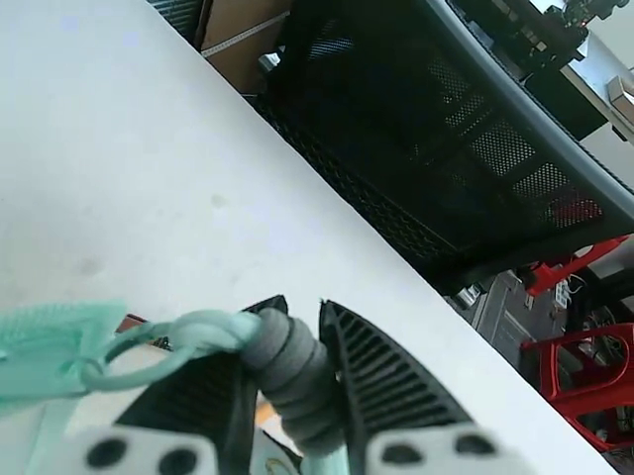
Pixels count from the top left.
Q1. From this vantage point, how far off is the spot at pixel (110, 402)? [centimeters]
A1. About 30.4 cm.

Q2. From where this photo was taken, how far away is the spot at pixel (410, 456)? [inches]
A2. About 3.0 in.

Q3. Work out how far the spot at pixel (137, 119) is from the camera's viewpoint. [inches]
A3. About 16.8 in.

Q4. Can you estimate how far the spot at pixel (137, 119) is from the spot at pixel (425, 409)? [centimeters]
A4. About 42.0 cm.

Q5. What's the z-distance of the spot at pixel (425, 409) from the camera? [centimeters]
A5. About 8.8 cm.

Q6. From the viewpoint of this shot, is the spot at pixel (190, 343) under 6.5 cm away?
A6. No.

